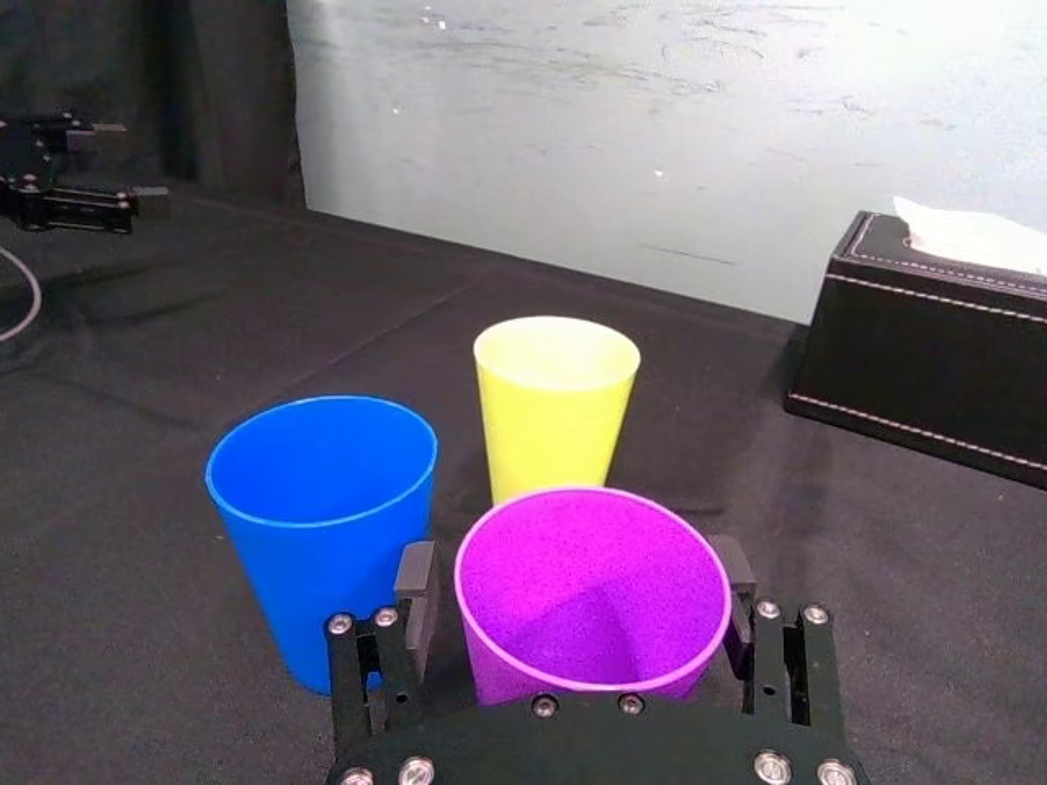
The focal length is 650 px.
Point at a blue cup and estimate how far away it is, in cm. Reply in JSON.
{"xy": [321, 481], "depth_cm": 22.1}
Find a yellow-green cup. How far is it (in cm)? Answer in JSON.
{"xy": [550, 442], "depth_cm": 23.2}
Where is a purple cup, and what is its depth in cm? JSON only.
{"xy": [591, 589], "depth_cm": 18.8}
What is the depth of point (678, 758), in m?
0.11
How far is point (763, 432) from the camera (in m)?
0.36
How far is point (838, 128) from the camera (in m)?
0.64
